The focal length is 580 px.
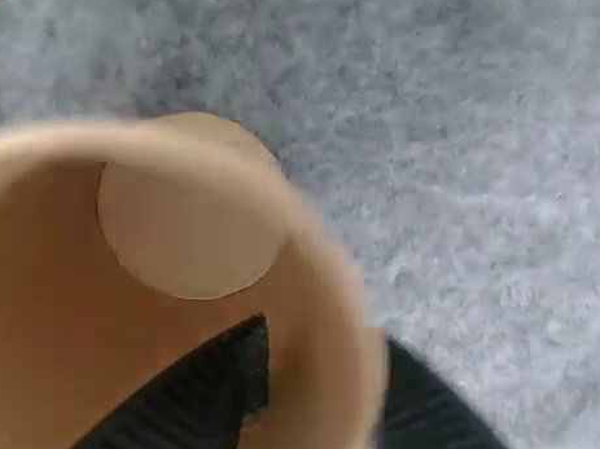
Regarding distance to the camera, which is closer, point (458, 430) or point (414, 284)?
point (458, 430)

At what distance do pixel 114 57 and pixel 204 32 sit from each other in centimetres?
2.4

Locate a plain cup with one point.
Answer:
[43, 361]

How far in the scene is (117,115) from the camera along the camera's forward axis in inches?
6.21

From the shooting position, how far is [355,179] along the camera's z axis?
0.163 m

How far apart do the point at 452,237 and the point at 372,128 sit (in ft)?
0.131

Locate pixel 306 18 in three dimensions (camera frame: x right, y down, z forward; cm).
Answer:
(0.2, -5.2, 14.9)

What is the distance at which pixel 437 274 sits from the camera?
0.172 m

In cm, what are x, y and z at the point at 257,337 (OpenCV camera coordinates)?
(-0.9, 2.4, 12.6)

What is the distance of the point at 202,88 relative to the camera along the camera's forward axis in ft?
0.509

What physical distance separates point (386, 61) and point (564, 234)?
7.2 centimetres

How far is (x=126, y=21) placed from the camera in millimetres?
150

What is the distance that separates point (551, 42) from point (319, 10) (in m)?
0.060

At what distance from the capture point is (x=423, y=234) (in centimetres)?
16.8

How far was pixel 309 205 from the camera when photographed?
165 mm

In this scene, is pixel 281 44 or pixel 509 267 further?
pixel 509 267

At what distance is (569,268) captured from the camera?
0.171 metres
